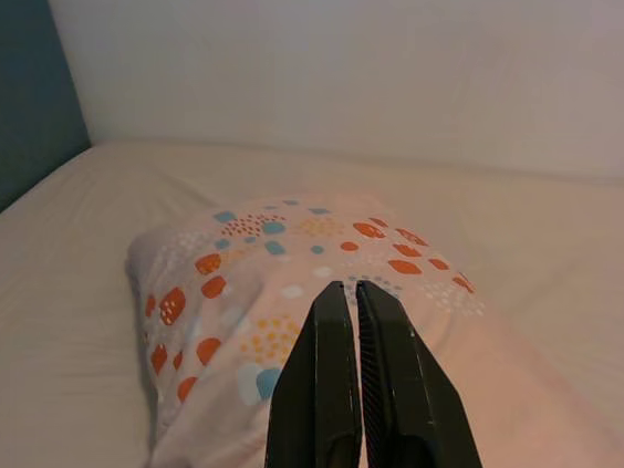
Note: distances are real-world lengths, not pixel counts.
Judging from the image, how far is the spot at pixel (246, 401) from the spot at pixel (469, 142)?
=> Roughly 82.5 centimeters in a straight line.
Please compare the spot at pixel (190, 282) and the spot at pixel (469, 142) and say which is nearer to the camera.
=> The spot at pixel (190, 282) is closest.
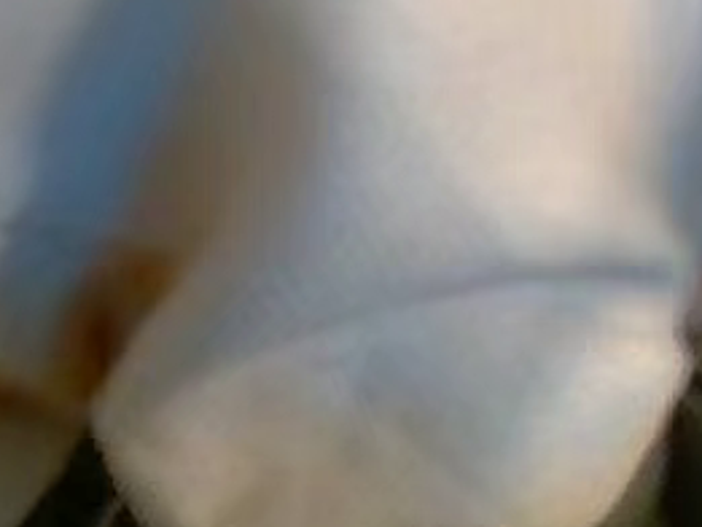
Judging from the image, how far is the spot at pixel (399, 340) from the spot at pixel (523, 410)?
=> Roughly 1.1 centimeters in a straight line.
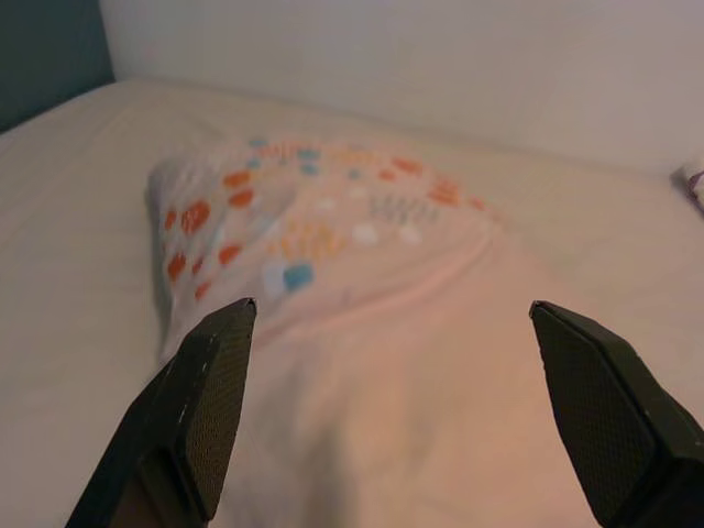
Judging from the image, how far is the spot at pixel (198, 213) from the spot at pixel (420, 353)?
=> Roughly 27.3 centimeters in a straight line.
